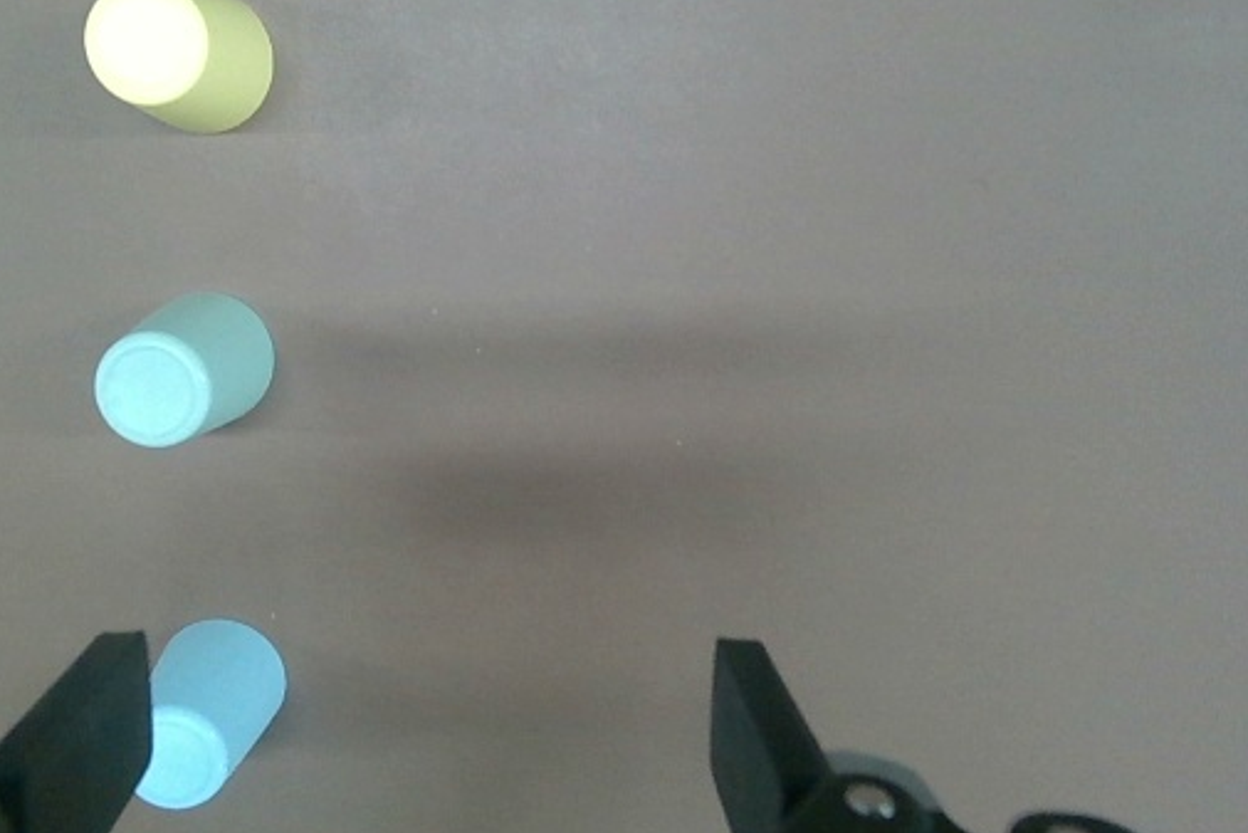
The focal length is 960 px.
Suppose you tipped the photo onto its side so its top edge faced right. Which of the blue cup located at (189, 372) or the yellow cup located at (184, 50) would sit nearer the left edge?
the blue cup
Once the photo is flipped left to right, which side of the frame holds the yellow cup located at (184, 50), left or right?
right
